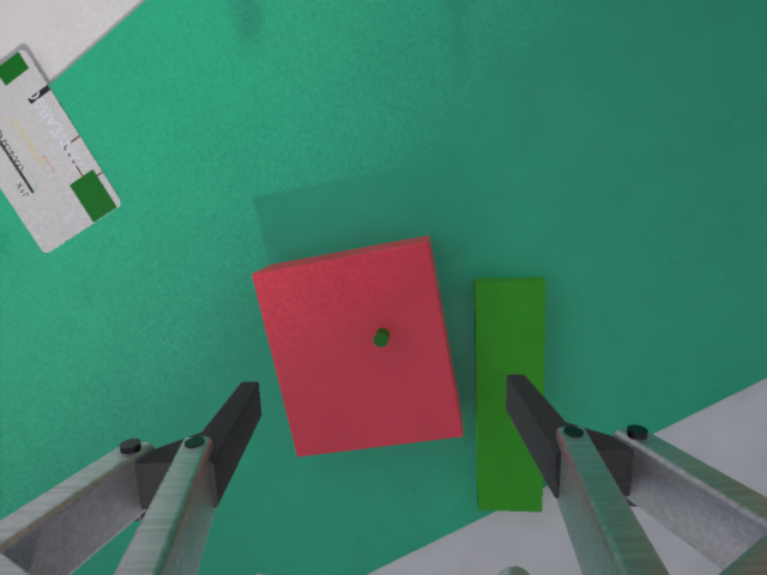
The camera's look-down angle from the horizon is 76°.
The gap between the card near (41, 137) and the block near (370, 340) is 8 cm.
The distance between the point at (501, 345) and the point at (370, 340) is 6 cm.
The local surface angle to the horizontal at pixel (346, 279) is 0°.
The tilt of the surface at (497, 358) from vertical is 90°.
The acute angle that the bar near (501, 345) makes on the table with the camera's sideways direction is 87°.
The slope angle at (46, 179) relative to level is 0°.
